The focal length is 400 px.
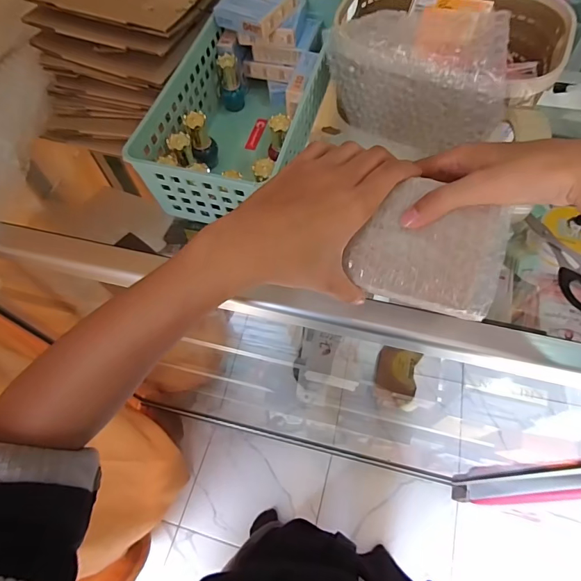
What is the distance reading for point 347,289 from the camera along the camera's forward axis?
0.957 feet

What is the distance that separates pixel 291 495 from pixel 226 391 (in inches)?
14.81

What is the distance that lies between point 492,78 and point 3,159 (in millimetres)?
470

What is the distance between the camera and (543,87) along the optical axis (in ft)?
1.14

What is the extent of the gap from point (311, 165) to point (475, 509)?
4.095 feet

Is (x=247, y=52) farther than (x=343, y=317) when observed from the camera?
Yes

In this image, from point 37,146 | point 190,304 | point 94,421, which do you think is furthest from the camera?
point 37,146

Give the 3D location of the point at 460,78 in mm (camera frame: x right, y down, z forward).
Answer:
(145, -180, 343)

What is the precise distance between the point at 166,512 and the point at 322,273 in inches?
47.07

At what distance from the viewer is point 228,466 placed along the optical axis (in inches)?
50.06

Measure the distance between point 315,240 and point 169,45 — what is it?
29.0 cm

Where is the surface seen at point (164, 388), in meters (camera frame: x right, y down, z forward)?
(-0.370, 0.289, 1.183)

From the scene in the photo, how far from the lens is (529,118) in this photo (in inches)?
12.68

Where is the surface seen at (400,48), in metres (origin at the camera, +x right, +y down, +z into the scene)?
(0.097, -0.212, 0.353)

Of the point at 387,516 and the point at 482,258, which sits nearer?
the point at 482,258

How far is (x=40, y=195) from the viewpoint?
71.4cm

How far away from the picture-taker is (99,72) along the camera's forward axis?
0.42 metres

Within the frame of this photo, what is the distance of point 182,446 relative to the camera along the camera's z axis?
4.186ft

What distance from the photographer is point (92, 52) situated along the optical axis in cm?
41.1

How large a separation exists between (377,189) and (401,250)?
5.0 cm

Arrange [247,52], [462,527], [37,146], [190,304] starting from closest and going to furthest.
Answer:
[190,304]
[247,52]
[37,146]
[462,527]

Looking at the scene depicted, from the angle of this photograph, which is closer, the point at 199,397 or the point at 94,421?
the point at 94,421

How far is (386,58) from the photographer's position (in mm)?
360
